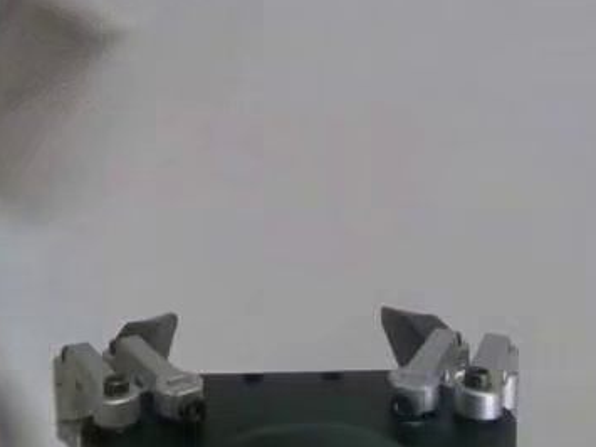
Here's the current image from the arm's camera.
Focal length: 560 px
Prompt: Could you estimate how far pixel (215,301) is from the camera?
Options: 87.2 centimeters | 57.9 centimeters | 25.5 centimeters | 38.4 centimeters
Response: 57.9 centimeters

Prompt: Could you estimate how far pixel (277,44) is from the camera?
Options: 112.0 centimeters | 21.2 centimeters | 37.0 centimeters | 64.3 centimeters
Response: 64.3 centimeters

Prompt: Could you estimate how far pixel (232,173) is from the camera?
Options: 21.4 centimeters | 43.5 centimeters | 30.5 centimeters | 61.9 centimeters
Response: 61.9 centimeters

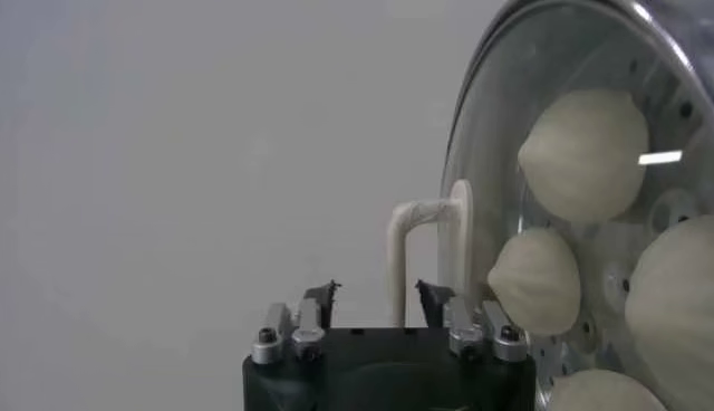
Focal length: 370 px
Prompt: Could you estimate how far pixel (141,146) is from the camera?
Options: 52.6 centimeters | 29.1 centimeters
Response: 52.6 centimeters

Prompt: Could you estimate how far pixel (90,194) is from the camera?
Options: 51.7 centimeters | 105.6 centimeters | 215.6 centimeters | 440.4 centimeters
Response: 51.7 centimeters

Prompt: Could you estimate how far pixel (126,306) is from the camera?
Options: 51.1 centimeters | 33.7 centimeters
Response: 51.1 centimeters

